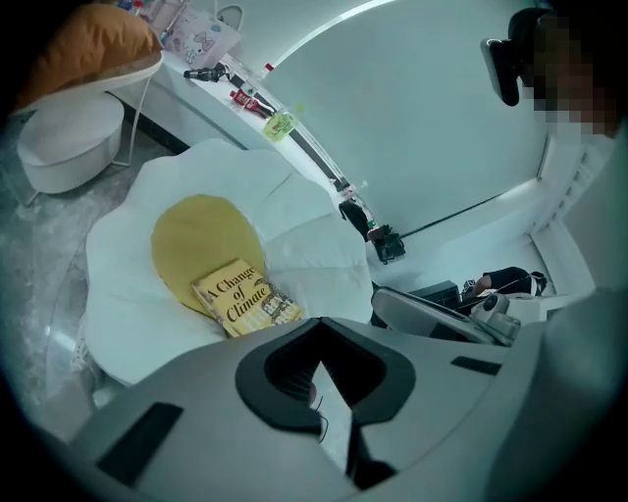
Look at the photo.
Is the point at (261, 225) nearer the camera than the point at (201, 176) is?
no
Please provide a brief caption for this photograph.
Gripper above a petal-shaped cushion
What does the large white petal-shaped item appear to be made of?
It appears to be made of soft, padded fabric.
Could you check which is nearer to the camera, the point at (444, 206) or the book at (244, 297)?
the book at (244, 297)
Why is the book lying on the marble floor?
The book is not on the floor; it is resting on the petal-shaped cushion.
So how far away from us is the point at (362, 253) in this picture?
roughly 51.7 centimeters
